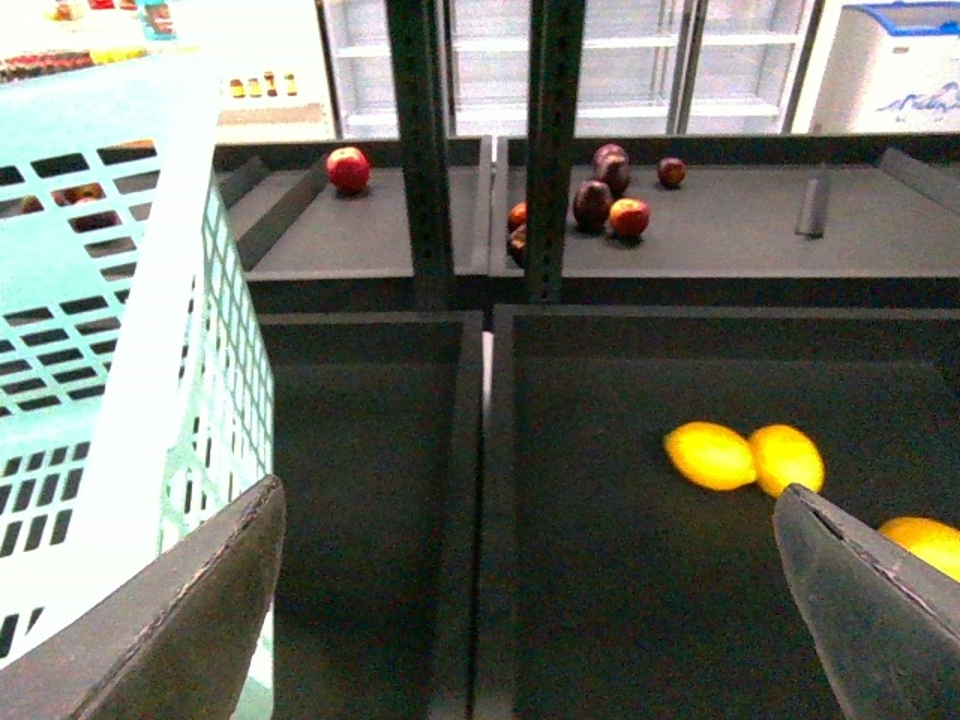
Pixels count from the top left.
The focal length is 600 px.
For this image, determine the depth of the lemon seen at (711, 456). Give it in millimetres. about 600 mm
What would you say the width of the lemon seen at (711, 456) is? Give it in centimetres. about 8.0 cm
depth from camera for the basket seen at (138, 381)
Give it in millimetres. about 169 mm
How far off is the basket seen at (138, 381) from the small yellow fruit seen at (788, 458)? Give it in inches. about 22.8 in
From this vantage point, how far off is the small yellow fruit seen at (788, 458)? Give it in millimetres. about 580 mm
